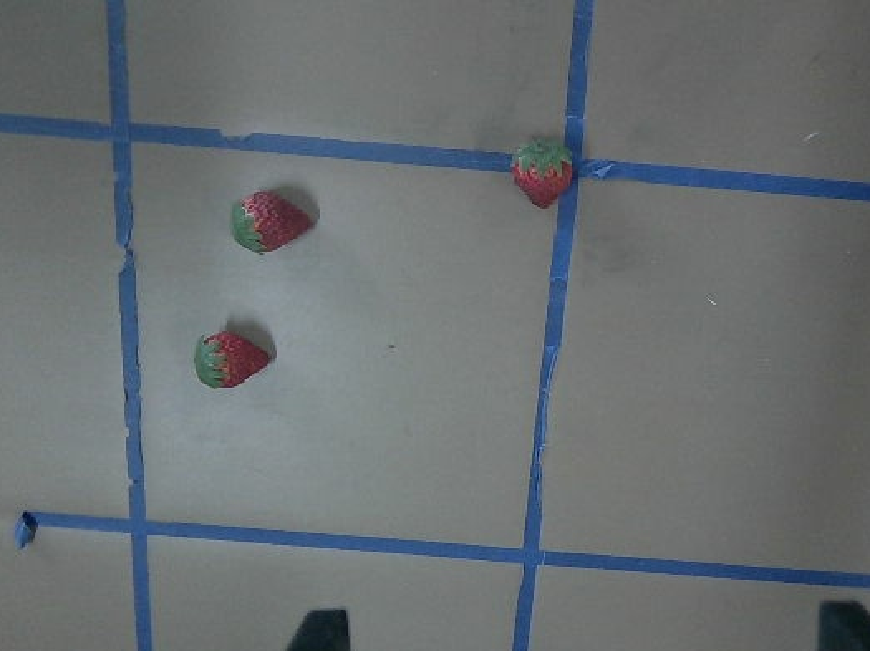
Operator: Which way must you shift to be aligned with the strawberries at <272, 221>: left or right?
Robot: left
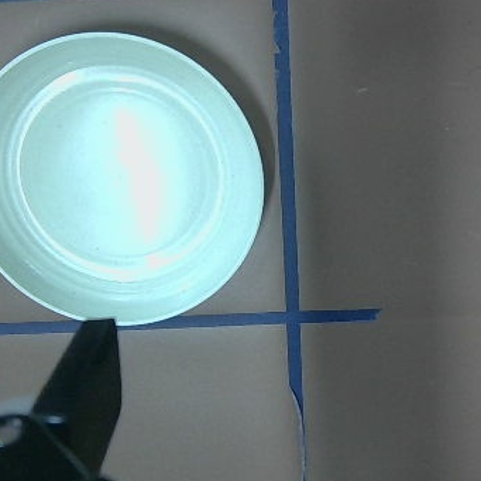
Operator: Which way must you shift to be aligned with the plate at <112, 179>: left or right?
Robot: left
